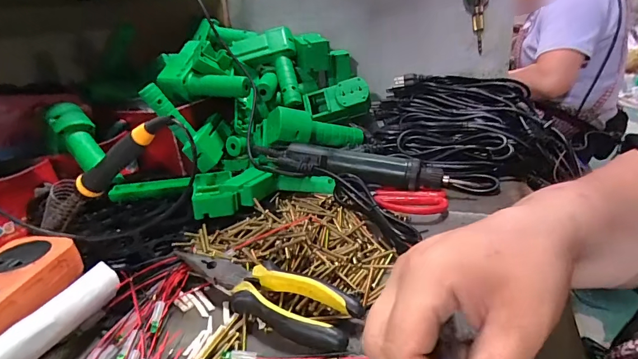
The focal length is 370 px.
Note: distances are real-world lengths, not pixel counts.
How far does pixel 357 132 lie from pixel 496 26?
1.091ft

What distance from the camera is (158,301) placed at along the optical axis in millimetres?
306

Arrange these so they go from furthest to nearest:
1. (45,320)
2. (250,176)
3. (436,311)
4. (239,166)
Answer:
(239,166)
(250,176)
(45,320)
(436,311)

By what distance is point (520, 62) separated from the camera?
3.639 ft

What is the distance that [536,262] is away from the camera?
168 mm

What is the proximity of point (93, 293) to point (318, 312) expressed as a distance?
0.582 ft

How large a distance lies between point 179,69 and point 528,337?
24.23 inches

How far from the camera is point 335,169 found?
1.617 feet

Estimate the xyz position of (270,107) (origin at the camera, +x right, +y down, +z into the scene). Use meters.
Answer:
(-0.083, -0.123, 0.637)

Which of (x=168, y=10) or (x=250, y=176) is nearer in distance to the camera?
(x=250, y=176)

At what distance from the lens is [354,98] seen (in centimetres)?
63.4

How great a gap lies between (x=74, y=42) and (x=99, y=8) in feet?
0.266

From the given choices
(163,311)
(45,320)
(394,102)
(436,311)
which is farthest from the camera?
(394,102)

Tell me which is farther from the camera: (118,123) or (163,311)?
(118,123)

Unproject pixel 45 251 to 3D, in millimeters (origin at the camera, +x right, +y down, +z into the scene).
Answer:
(-220, 58, 299)

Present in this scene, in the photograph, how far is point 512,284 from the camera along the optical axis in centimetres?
16.4

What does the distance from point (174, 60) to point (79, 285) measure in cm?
44.9

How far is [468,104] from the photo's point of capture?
61.7cm

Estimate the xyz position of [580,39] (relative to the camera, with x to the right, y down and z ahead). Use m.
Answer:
(0.650, -0.347, 0.925)

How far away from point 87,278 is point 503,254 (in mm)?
299

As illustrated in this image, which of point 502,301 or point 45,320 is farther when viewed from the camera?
point 45,320

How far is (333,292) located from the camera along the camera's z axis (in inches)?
11.12

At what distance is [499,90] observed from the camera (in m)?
0.628
